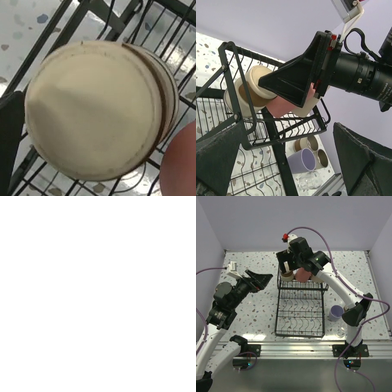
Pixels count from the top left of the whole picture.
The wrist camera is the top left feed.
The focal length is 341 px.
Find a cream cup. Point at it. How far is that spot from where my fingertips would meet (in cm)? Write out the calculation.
Where the fingertips would meet: pixel (120, 100), depth ≈ 14.9 cm
Cream cup: pixel (96, 110), depth ≈ 15.2 cm
Forward = object depth - fingertip depth = 15.2 - 14.9 = 0.3 cm
Right of the fingertips ≈ -1.1 cm
Down from the fingertips ≈ 0.5 cm
Total distance = √(forward² + right² + down²) = √(0.3² + (-1.1)² + 0.5²) = 1.2 cm
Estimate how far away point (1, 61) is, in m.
0.456
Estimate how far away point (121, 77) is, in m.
0.152
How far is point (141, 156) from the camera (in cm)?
14.9
